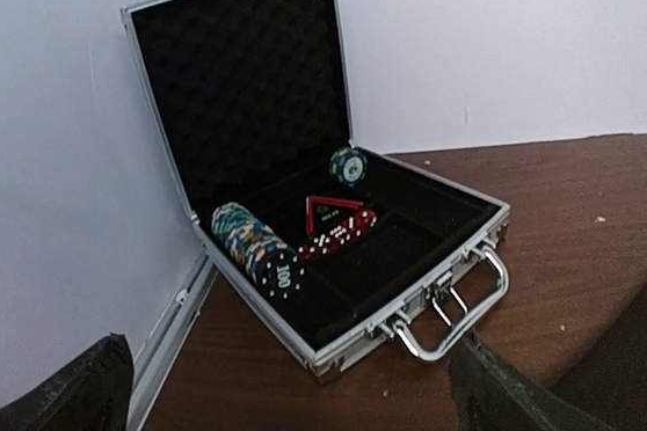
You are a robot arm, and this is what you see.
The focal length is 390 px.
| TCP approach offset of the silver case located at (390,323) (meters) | 0.098 |
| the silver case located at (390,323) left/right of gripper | right |
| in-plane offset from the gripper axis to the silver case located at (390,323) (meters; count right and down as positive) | 0.061, 0.096 |
